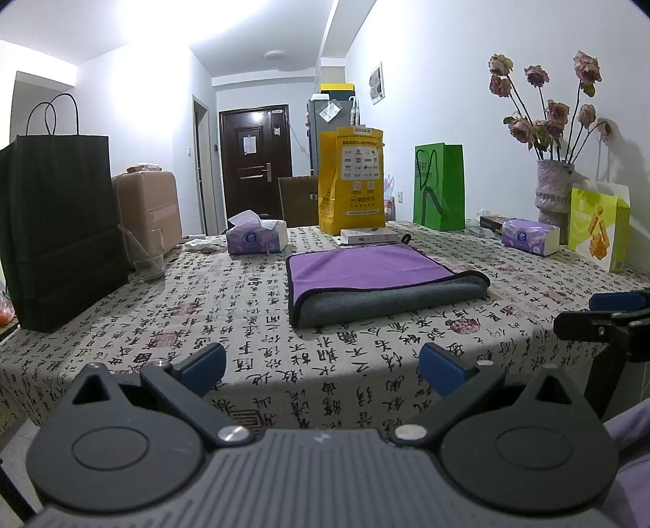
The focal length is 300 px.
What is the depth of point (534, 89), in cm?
73.3
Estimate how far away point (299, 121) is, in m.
4.61
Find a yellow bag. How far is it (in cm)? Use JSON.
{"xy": [350, 173], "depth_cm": 79.9}
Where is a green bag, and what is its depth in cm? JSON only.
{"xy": [438, 197], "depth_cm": 85.7}
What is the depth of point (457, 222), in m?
0.87
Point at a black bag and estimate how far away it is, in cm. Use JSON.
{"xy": [73, 265], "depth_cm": 40.0}
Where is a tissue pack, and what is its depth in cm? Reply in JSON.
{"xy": [533, 237], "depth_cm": 58.9}
